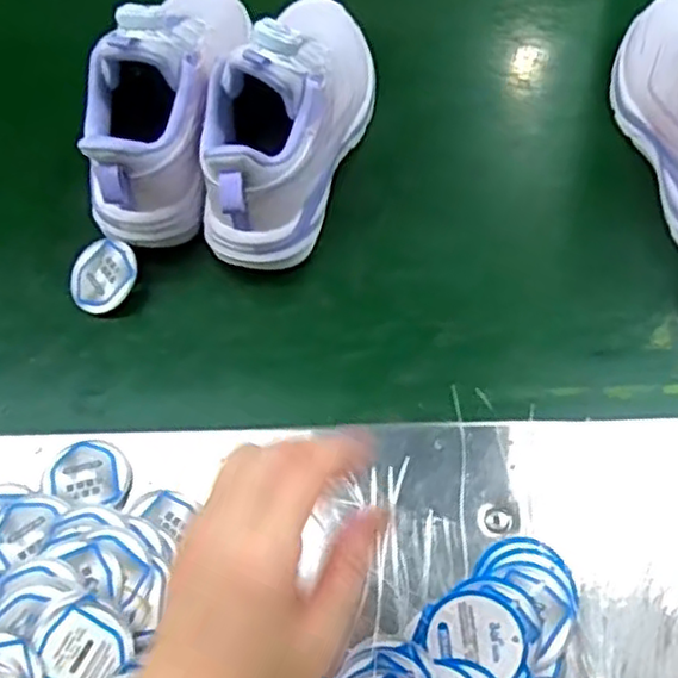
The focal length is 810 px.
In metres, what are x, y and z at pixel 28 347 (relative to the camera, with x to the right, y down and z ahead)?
(-0.194, 0.006, 0.506)

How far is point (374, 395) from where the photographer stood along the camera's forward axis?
49.4 centimetres

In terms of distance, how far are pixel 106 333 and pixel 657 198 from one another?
370 mm

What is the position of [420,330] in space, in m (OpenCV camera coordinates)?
(0.051, -0.005, 0.511)

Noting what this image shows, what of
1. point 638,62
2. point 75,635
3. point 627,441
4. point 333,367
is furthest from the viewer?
point 638,62

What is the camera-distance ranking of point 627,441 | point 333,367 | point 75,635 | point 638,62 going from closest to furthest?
1. point 75,635
2. point 627,441
3. point 333,367
4. point 638,62

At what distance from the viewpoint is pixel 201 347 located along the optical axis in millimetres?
505

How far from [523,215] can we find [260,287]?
7.22 inches

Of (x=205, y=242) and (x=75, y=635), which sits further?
(x=205, y=242)

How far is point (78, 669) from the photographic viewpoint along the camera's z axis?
373mm

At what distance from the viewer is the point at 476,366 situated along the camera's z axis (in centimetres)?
49.8

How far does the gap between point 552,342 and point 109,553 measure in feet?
0.953

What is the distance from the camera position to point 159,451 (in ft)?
1.478

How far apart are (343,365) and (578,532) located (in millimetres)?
169

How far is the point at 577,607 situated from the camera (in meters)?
0.391

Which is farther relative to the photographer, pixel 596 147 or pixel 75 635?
pixel 596 147

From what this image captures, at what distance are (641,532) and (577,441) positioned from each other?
0.191 feet

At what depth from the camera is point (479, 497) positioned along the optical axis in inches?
16.95

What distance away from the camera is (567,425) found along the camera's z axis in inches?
17.74

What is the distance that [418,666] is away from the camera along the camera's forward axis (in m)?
0.377

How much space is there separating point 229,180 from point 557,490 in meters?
0.245

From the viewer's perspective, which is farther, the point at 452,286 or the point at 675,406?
the point at 452,286

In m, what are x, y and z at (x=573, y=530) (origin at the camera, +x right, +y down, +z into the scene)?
(0.124, 0.102, 0.424)
